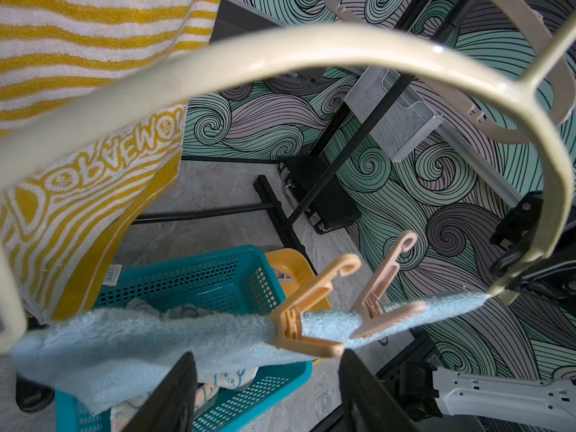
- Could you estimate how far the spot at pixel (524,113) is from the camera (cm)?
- 9.3 centimetres
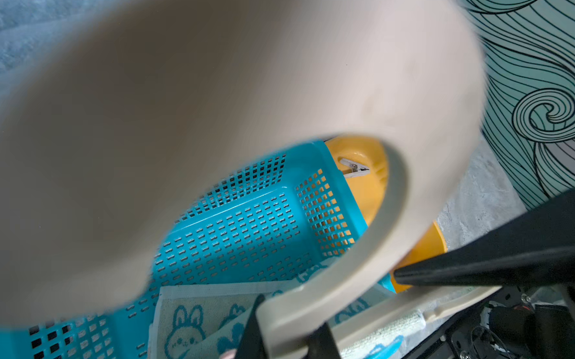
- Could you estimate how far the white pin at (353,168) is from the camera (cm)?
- 40.6 centimetres
